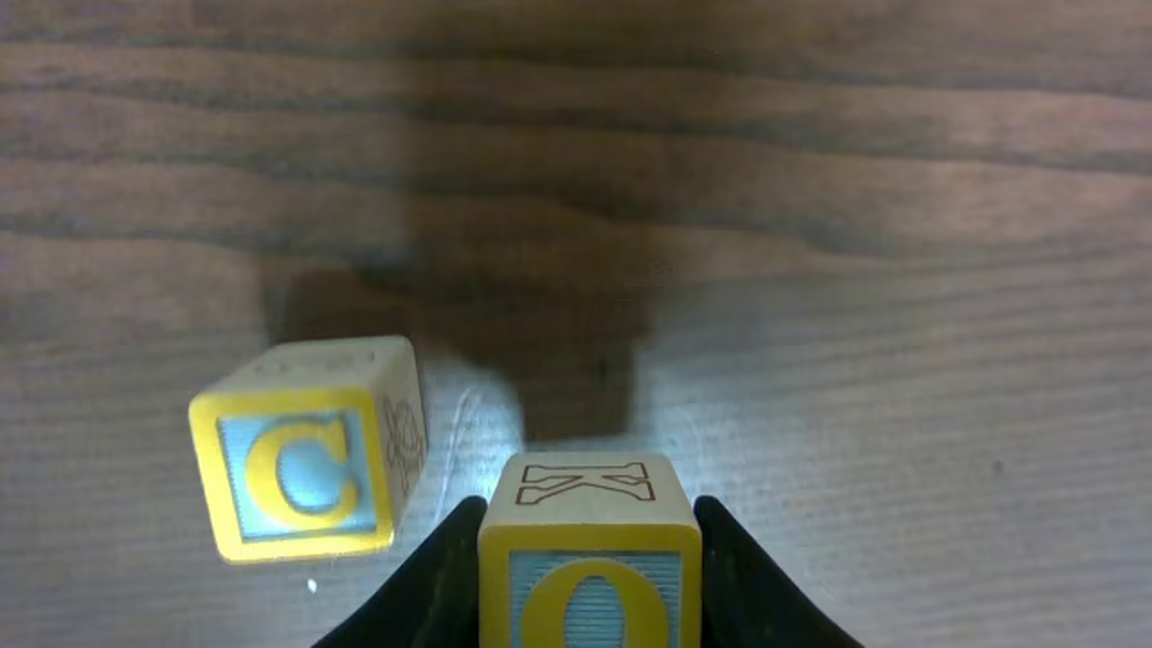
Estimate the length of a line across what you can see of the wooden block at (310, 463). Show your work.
True size ≈ 4.1 cm
Edges: (299, 342), (319, 556)
Apparent size = √((319 − 299)² + (556 − 342)²) = 215 px
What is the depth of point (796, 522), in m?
0.14
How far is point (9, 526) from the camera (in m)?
0.13
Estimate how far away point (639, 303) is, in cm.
12.3
